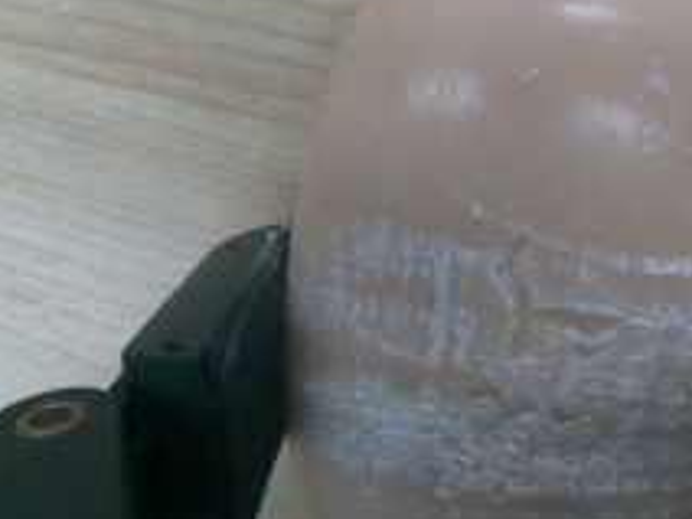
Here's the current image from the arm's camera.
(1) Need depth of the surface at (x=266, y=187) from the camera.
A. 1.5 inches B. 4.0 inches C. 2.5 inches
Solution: B.
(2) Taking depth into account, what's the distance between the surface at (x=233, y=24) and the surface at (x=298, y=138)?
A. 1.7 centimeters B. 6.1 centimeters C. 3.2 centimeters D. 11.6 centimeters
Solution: A.
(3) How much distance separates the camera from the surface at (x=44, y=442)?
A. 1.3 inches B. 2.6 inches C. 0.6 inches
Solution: B.
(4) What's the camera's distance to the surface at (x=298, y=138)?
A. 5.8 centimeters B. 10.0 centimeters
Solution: B.
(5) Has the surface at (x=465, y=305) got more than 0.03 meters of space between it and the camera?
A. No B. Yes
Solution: B.
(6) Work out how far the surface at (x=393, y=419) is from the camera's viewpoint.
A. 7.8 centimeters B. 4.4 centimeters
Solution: A.
